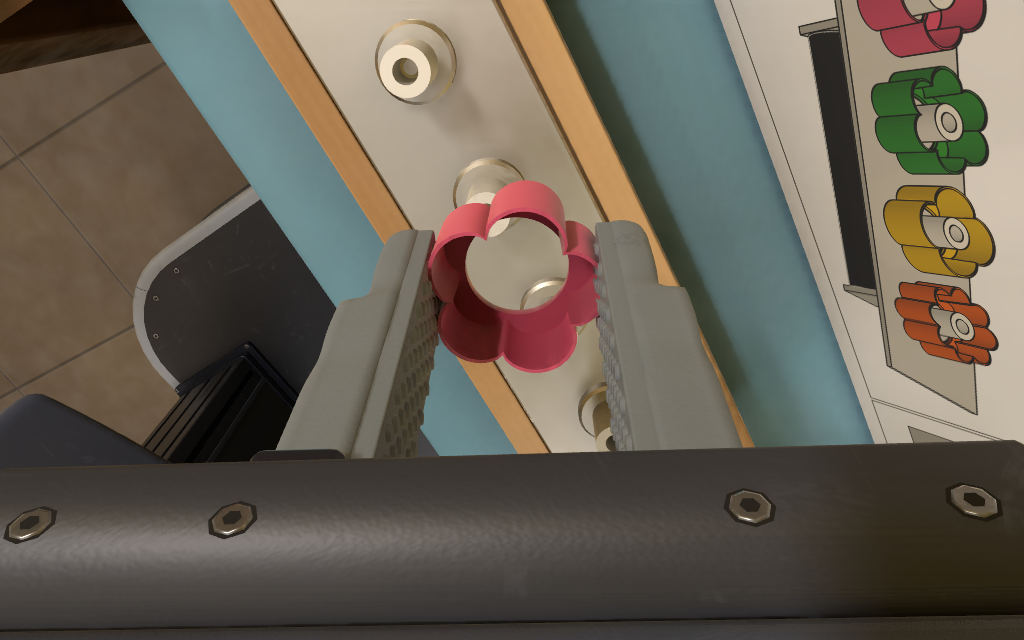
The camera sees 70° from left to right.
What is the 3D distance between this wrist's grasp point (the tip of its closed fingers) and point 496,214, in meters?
0.022

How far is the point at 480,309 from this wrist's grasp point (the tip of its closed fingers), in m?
0.014

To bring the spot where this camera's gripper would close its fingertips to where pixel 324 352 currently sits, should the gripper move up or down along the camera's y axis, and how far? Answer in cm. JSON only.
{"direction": "down", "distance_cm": 1.8}

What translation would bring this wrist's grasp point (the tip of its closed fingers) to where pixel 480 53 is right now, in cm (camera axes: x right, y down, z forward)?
(-1.0, -6.2, 4.0)

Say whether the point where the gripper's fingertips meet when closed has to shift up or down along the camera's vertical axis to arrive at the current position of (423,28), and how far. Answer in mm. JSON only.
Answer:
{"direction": "up", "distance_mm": 66}

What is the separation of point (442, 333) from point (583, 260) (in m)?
0.035

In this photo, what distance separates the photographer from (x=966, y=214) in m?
0.208

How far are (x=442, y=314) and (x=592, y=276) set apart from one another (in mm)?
35

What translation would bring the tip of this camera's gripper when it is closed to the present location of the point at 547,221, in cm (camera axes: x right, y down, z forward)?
(0.7, -0.9, -0.5)

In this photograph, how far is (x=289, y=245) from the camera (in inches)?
34.41

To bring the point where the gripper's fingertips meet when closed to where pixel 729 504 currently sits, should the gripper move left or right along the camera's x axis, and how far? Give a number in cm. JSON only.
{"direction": "right", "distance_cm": 2.0}

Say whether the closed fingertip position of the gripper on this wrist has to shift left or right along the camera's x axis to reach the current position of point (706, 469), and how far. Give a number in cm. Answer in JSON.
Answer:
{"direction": "right", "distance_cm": 1.9}

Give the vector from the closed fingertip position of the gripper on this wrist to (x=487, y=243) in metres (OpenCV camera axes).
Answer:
(-0.009, -0.012, 0.065)

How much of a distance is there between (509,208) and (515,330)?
1.42 inches

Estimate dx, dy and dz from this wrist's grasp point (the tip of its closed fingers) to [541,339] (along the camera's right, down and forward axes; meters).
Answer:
(0.006, 0.017, 0.004)

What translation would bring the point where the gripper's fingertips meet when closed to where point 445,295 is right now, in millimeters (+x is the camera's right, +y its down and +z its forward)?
(-15, 7, -12)

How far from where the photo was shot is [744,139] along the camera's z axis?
0.864 feet

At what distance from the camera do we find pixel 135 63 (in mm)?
1030

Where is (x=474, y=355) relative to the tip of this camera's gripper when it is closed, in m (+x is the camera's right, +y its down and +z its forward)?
(-0.009, 0.020, -0.006)

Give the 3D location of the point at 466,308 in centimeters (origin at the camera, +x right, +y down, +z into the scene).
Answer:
(-1.0, -0.3, 16.8)
